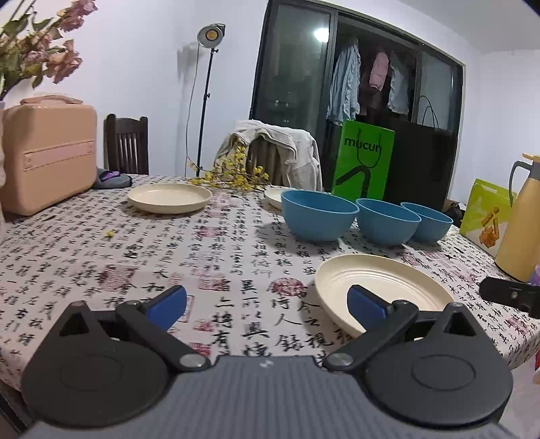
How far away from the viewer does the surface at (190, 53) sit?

1.62 m

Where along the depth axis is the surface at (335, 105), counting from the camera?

2.67 m

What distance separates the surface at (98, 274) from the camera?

0.26 m

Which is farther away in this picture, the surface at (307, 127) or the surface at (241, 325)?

the surface at (307, 127)

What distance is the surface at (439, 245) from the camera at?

0.54 m

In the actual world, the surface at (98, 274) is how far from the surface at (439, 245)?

0.72 m

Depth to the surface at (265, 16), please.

1.73 m

